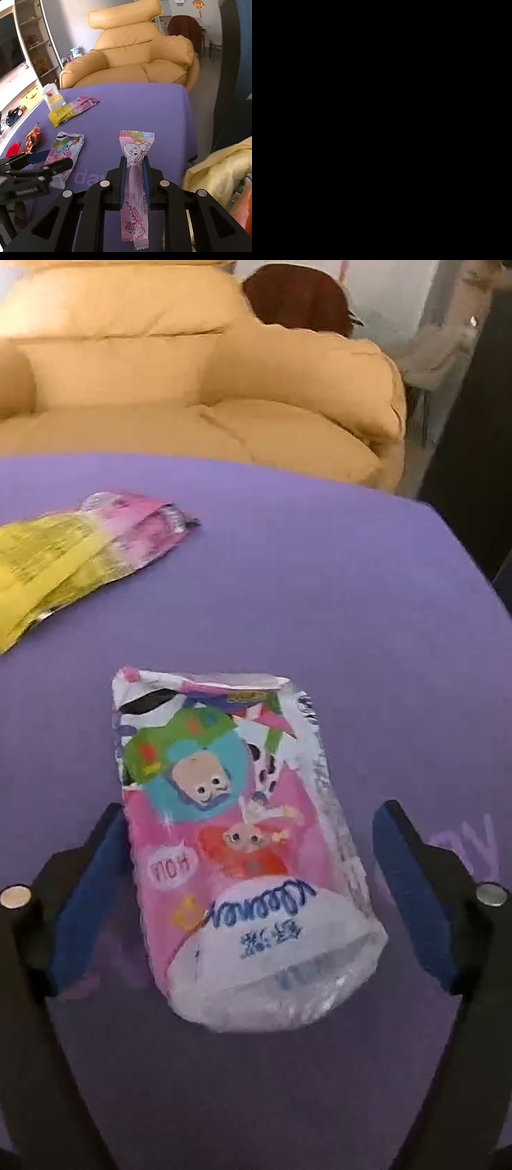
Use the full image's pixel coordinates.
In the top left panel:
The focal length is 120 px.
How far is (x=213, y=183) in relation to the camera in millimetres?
101

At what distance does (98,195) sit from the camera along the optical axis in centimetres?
6.5

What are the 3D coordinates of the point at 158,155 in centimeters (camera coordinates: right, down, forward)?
(4.6, 4.3, 17.0)

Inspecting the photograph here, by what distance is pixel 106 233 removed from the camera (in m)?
0.104

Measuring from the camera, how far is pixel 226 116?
414 millimetres

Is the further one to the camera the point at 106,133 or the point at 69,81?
the point at 69,81

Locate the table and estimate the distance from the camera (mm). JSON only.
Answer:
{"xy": [133, 107], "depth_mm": 263}

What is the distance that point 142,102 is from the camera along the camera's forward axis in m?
0.270

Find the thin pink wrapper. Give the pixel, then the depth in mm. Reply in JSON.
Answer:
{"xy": [135, 202], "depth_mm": 99}

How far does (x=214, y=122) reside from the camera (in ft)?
2.347

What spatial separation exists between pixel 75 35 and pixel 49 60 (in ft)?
2.559

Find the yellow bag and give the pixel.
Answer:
(238, 171)

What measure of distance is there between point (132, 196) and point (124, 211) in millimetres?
17

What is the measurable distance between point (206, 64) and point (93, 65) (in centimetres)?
223.6

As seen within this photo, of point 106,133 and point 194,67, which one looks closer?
point 106,133

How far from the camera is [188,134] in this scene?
0.194 m

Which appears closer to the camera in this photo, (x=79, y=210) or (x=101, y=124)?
(x=79, y=210)

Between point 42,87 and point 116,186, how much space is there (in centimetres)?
189.6

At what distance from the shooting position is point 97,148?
0.667 feet

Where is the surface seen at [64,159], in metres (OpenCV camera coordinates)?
(-0.089, 0.047, 0.156)
